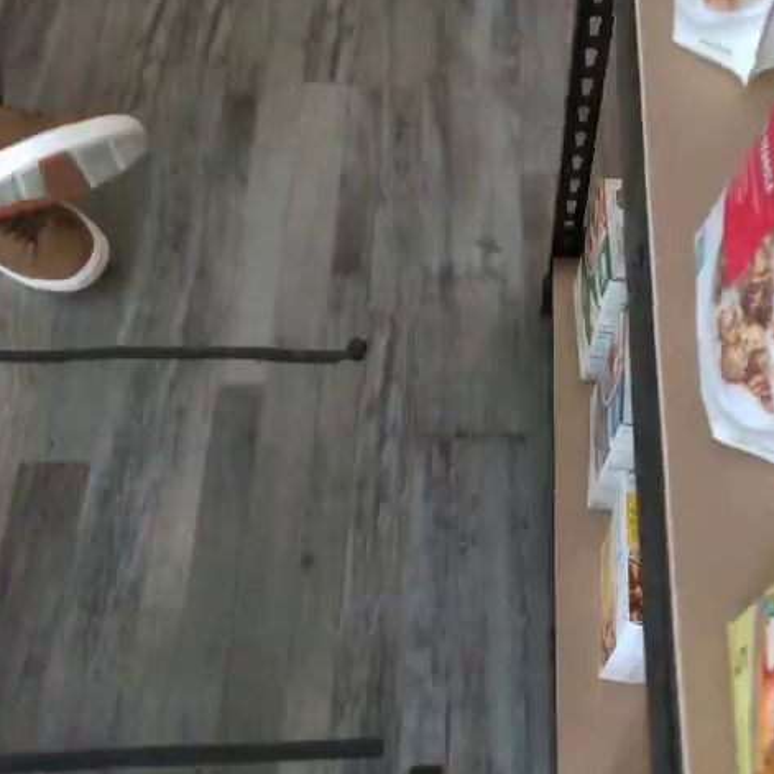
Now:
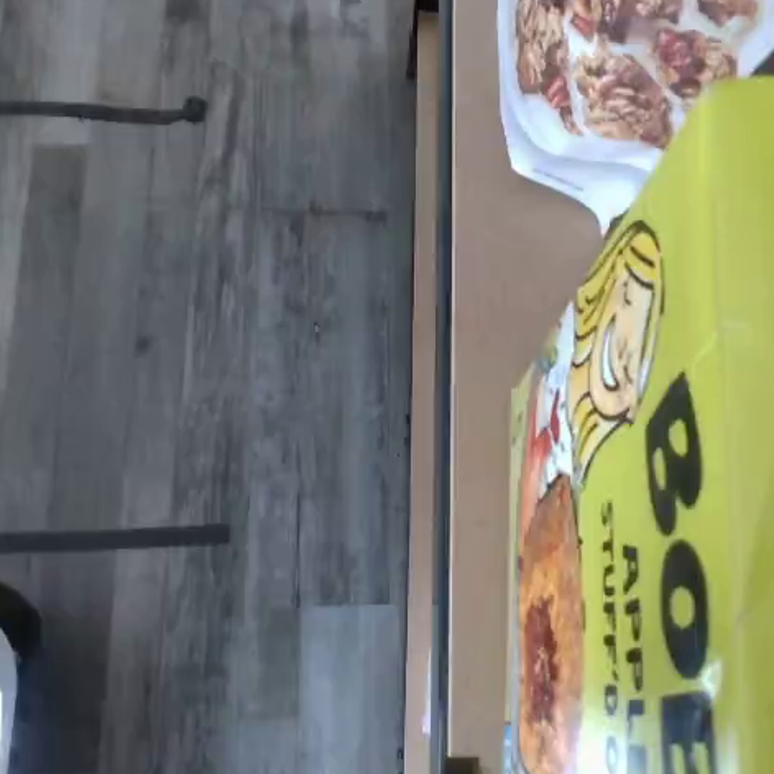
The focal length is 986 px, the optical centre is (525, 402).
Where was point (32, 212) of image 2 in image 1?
[214, 444]
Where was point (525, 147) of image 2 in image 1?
[726, 421]
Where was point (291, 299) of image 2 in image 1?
[440, 517]
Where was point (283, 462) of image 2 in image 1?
[433, 675]
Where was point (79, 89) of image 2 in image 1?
[258, 335]
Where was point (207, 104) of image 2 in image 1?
[368, 344]
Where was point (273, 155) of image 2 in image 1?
[424, 387]
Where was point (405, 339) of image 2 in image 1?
[545, 553]
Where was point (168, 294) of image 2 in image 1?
[330, 515]
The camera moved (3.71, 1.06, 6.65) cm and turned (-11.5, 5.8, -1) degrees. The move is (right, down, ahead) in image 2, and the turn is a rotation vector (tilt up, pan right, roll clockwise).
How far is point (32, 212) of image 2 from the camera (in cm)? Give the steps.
Same point in image 1: (214, 444)
Lens distortion: small
Corrected for the turn = (214, 444) rotated by (11.5, -5.8, 1) degrees = (96, 236)
Parallax in x = 96 - 32 = 64 px
Pixels from centre = 96 - 525 = -429 px
Depth = (focal length * move right - pixels from centre * move ahead) / parallax = (986 * 3.71 - (-429) * 6.65) / 64 = (3658.06 - (-2852.85)) / 64 = 6510.91 / 64 = 101.7 cm
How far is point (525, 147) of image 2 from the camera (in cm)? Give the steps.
Same point in image 1: (726, 421)
Lens distortion: small
Corrected for the turn = (726, 421) rotated by (11.5, -5.8, 1) degrees = (627, 225)
Parallax in x = 627 - 525 = 102 px
Pixels from centre = 627 - 525 = 102 px
Depth = (focal length * move right - pixels from centre * move ahead) / parallax = (986 * 3.71 - 102 * 6.65) / 102 = (3658.06 - 678.3) / 102 = 2979.76 / 102 = 29.2 cm
